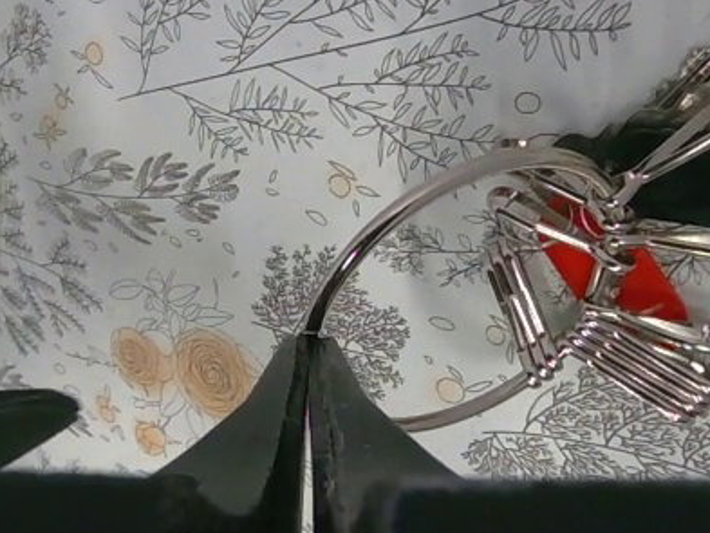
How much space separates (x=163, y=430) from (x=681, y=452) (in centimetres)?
20.0

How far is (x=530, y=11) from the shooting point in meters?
0.175

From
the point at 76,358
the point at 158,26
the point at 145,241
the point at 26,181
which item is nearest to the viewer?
the point at 158,26

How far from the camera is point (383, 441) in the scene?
0.296 feet

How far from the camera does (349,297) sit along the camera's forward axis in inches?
9.00

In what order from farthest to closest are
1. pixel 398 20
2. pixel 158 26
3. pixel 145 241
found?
pixel 145 241
pixel 158 26
pixel 398 20

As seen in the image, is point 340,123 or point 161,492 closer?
point 161,492

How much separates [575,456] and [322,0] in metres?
0.150

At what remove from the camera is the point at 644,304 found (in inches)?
7.09

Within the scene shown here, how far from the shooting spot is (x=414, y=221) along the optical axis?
209 millimetres

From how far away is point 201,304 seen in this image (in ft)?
0.859

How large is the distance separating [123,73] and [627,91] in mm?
165

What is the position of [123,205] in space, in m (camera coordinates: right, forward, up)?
(-0.088, 0.265, 0.023)

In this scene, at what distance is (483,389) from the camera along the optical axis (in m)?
0.216

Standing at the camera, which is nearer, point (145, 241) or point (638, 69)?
point (638, 69)

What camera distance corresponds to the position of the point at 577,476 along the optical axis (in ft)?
0.691

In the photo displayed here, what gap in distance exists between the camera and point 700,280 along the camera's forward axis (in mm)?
177

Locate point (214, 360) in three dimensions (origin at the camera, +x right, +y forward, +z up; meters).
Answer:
(-0.054, 0.268, -0.036)

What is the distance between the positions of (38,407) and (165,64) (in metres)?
0.121

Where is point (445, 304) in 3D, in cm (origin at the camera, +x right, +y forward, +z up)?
(2.7, 21.3, -1.1)

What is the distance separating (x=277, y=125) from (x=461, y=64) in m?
0.063

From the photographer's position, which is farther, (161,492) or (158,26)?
(158,26)

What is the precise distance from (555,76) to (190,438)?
0.663ft
